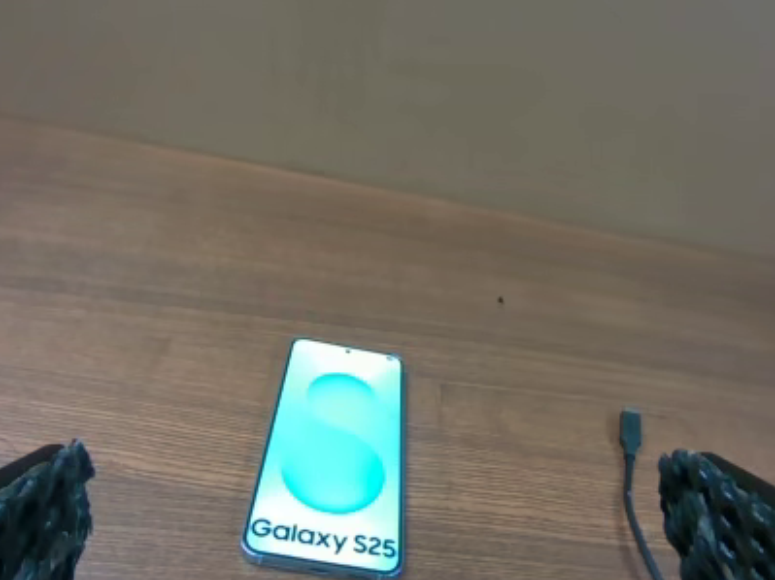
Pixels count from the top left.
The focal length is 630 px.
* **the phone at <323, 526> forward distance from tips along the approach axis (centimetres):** 13
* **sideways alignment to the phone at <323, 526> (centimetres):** 3 left
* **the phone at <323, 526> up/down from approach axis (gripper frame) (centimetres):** 16 down
